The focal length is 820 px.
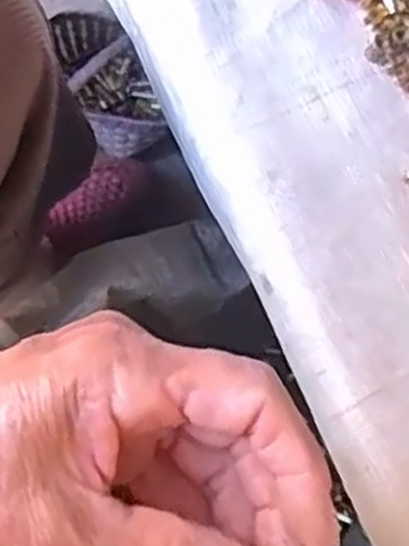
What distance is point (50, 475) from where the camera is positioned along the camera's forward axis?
0.228 m

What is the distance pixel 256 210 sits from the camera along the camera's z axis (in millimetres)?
380

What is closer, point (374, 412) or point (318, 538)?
point (318, 538)

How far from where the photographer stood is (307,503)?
235 millimetres

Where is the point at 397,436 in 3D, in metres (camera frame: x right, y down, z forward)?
(0.080, 0.067, 0.360)

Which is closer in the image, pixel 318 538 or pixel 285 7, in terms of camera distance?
pixel 318 538

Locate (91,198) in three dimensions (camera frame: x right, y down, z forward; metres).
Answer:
(-0.103, -0.068, 0.742)

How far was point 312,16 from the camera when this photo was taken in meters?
0.407

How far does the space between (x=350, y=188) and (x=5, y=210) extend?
0.176m

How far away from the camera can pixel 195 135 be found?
1.298 ft

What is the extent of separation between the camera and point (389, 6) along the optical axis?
411mm

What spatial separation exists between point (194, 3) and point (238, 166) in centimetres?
8.5

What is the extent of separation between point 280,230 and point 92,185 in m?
0.395

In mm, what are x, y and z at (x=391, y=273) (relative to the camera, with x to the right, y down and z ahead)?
(83, -1, 376)

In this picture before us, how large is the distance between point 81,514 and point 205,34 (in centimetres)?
24.5

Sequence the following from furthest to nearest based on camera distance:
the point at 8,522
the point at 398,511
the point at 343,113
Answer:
the point at 343,113, the point at 398,511, the point at 8,522

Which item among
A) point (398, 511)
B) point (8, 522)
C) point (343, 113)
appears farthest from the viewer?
point (343, 113)

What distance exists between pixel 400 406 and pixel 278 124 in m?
0.137

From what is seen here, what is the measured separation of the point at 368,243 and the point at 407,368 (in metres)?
0.057

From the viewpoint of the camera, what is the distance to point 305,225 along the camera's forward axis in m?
0.377

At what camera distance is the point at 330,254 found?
375 millimetres

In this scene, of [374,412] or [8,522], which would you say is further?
[374,412]

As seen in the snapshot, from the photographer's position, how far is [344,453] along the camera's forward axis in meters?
0.368
